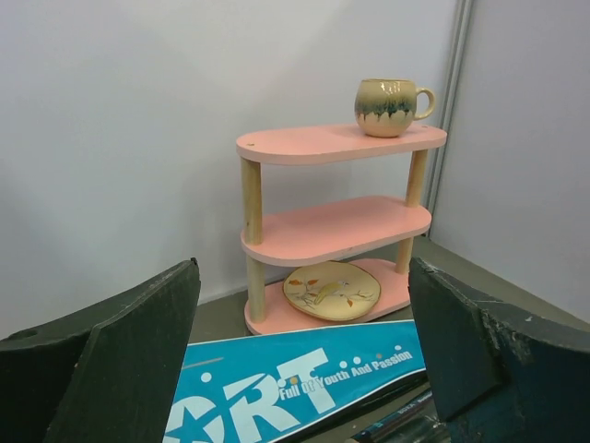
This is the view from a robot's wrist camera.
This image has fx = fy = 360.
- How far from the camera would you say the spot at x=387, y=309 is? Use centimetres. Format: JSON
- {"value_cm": 72.4}
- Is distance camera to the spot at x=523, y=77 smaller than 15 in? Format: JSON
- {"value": false}
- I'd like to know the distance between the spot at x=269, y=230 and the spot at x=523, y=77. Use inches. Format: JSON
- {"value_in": 26.0}
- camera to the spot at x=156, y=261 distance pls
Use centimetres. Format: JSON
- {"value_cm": 71.7}
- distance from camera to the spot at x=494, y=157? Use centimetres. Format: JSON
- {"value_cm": 88.7}
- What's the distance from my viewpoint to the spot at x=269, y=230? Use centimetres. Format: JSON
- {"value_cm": 65.5}
